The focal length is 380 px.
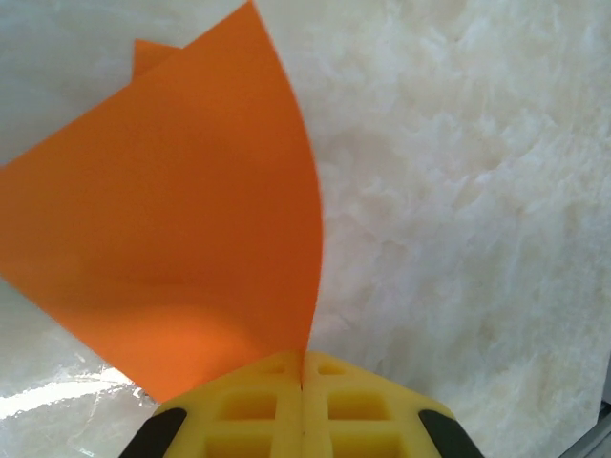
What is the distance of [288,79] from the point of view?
14.0cm

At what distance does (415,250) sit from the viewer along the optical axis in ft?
0.65

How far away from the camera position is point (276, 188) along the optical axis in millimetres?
146

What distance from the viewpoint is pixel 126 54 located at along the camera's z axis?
0.11 metres

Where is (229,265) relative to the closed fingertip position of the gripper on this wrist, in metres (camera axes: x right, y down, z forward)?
(-0.027, -0.022, 0.046)

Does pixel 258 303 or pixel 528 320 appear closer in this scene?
pixel 258 303

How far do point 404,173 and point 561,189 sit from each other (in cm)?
17.9

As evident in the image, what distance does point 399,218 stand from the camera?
187 millimetres

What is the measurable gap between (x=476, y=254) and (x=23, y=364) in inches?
9.01

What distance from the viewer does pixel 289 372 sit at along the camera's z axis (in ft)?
0.26

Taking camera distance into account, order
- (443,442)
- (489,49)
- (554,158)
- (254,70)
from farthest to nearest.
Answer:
(554,158)
(489,49)
(254,70)
(443,442)

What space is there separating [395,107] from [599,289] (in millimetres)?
337

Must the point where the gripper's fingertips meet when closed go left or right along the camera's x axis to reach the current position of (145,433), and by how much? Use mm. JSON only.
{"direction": "left", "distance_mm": 25}

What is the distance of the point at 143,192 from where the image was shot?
118mm

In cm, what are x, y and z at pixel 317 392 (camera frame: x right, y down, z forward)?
(0.3, 3.0, 7.0)

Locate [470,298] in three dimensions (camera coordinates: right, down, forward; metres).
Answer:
(0.108, 0.042, 0.236)

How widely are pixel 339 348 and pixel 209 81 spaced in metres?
0.13

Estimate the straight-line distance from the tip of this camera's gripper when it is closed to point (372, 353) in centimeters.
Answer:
11.0

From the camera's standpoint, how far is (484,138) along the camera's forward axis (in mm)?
216

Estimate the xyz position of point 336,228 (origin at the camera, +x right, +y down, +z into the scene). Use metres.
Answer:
(0.016, -0.002, 0.165)

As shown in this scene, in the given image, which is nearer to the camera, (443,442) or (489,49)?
(443,442)

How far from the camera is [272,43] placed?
134 millimetres

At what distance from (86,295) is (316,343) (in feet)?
0.32

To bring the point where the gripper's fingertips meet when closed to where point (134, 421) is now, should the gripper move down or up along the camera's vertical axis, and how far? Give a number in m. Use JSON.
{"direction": "down", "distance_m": 0.032}

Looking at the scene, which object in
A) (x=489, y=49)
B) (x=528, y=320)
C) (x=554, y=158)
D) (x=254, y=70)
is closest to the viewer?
(x=254, y=70)

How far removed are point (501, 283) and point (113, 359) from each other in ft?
0.79

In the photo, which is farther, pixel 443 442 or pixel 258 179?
pixel 258 179
